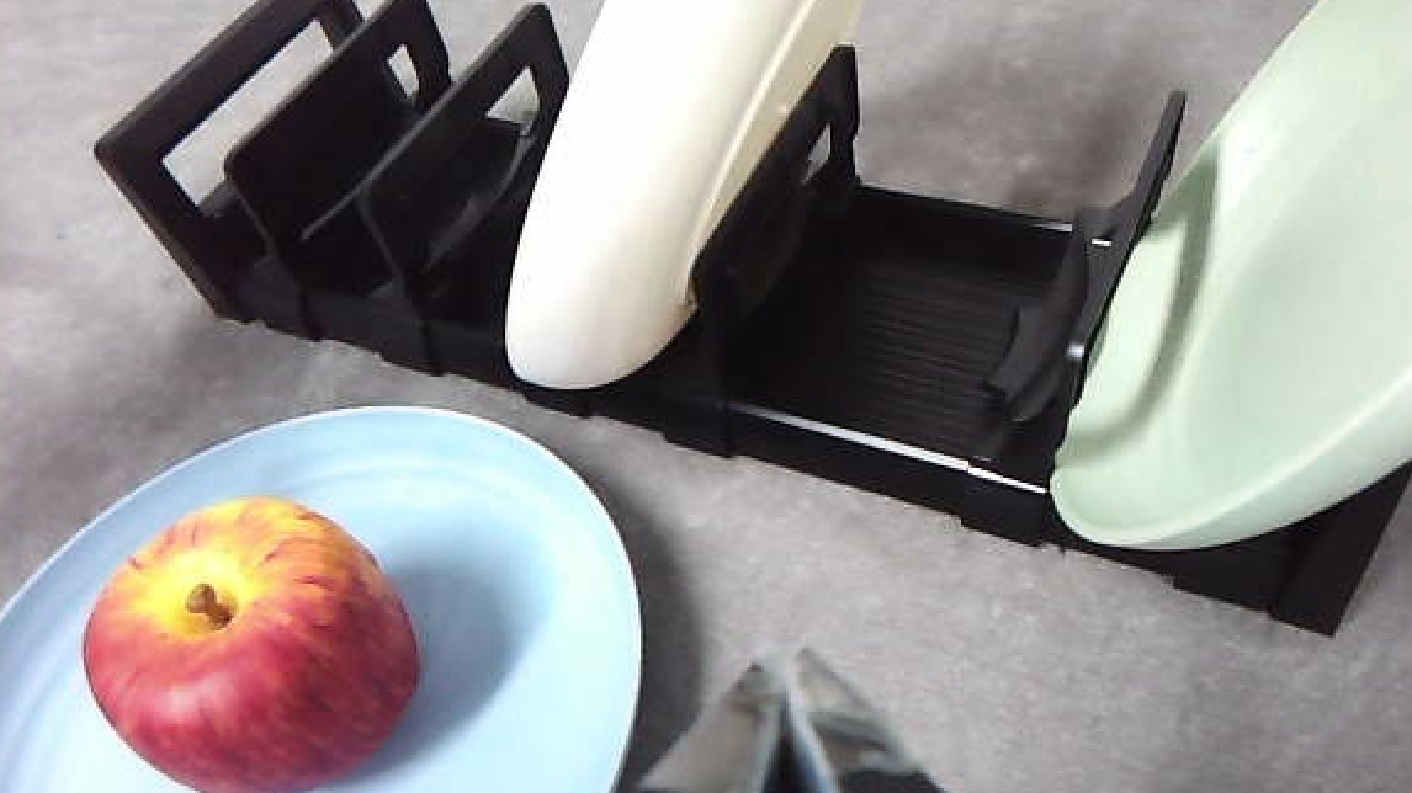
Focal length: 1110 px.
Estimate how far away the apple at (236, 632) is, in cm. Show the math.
Physical span ≈ 7.7 cm
Edges: (161, 530), (344, 780)
Apparent span = √((344 − 161)² + (780 − 530)²) = 310 px
Depth = focal length × physical span / apparent span = 1110 × 7.7 / 310 = 27.6 cm
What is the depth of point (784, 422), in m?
0.329
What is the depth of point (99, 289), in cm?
44.4
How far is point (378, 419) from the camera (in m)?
0.350
